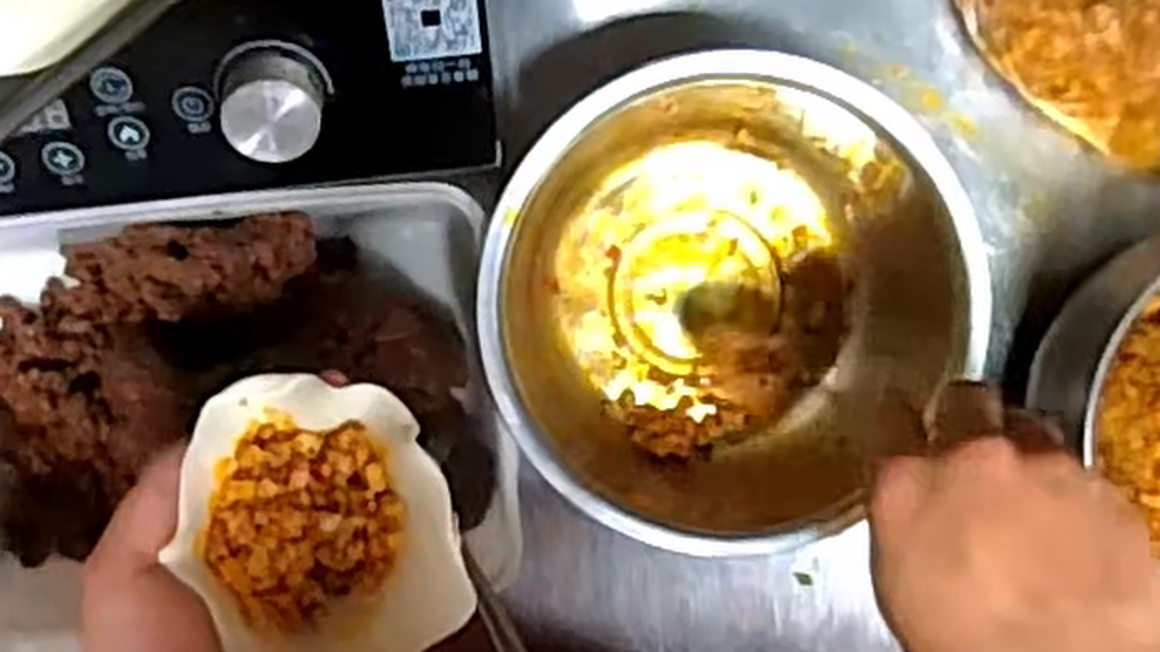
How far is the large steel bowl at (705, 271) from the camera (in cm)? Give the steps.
Endpoints: (476, 297), (994, 297)
True size: about 23.5 cm
Size in pixels = 994 - 476 = 518 px
Focal length: about 1230 px
Depth = focal length * true size / size in pixels = 1230 * 23.5 / 518 = 55.8 cm
